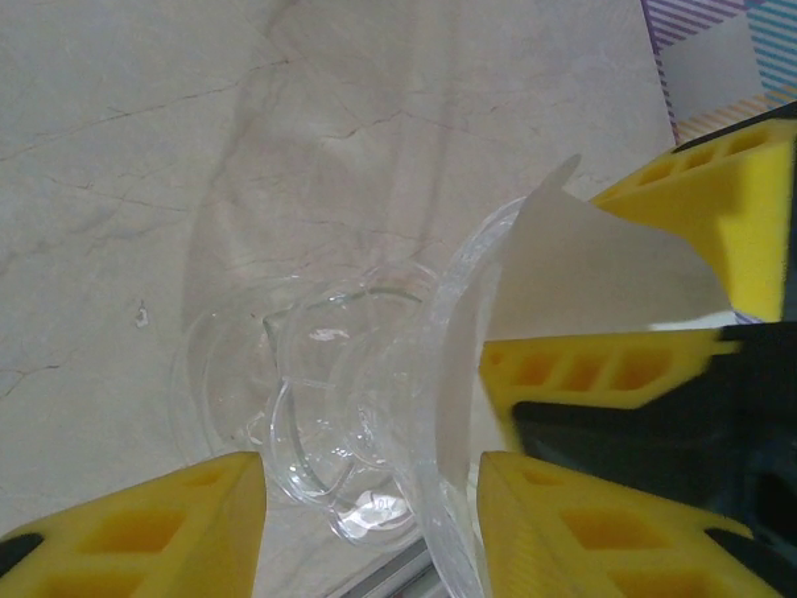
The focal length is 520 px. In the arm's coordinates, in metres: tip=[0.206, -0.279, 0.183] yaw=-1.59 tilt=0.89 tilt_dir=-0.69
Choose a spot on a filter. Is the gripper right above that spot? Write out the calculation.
Filter: pixel (586, 273)
Spot straight below the gripper: (136, 427)
Error right in the picture ≈ 0.069 m
Error up in the picture ≈ 0.045 m
Picture right, in the arm's axes = (cos(yaw), sin(yaw)) = (cos(-1.59), sin(-1.59)) = (-0.019, -1.000)
Picture up, in the arm's axes = (-sin(yaw), cos(yaw)) = (1.000, -0.019)
Move = error right × picture right + error up × picture up = 0.069 × (-0.019, -1.000) + 0.045 × (1.000, -0.019) = (0.044, -0.070) m
New position = tip + move = (0.206, -0.279) + (0.044, -0.070) = (0.250, -0.349) m
Length of the move = √(0.044² + (-0.070)²) = 0.083 m
Lined up (within 0.02 m)? 0.083 ≥ 0.02, so no
